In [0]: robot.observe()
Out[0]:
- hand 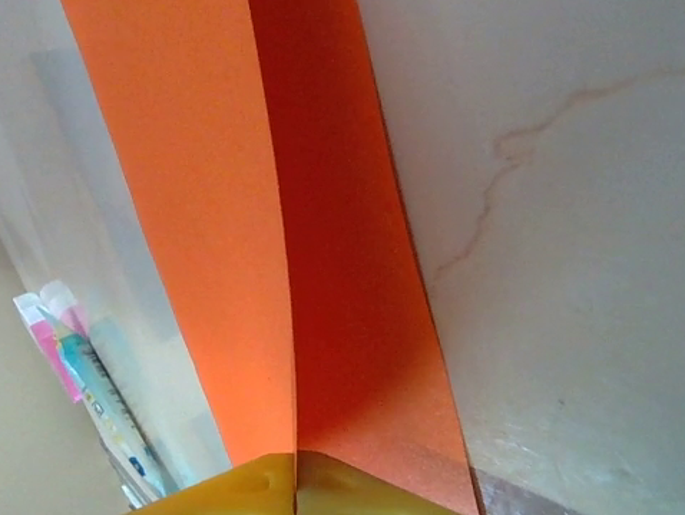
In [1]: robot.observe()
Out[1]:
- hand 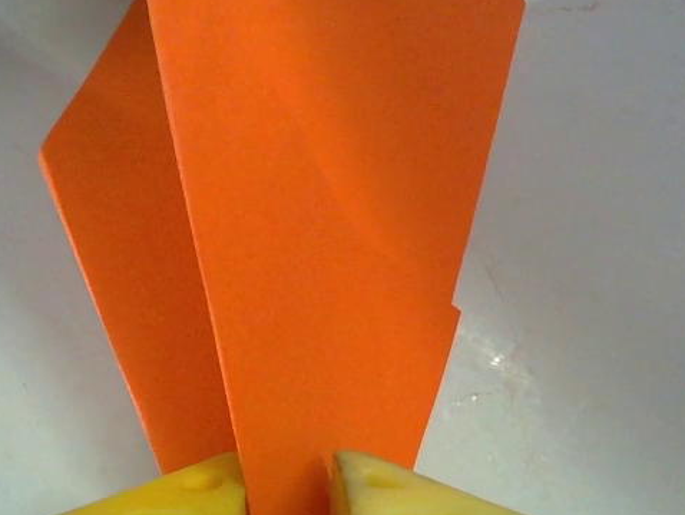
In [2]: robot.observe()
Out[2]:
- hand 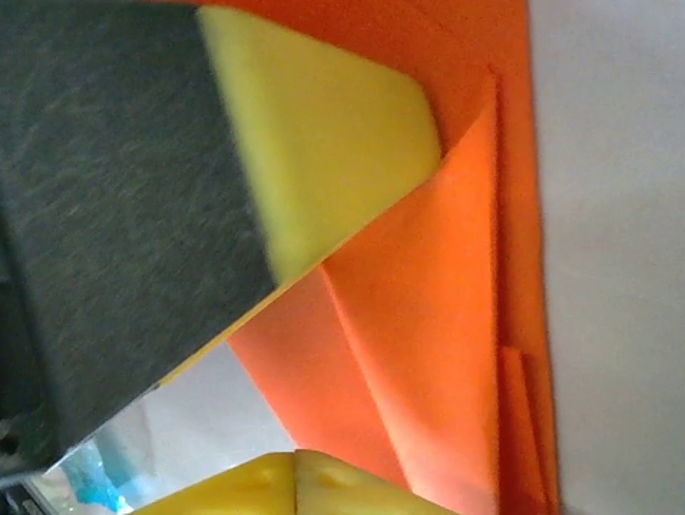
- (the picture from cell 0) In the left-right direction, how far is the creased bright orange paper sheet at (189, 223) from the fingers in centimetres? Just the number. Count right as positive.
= -2.5
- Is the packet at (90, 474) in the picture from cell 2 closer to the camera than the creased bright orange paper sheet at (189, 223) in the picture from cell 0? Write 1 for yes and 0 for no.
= 0
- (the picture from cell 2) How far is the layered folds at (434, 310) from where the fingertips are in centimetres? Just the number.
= 3.8
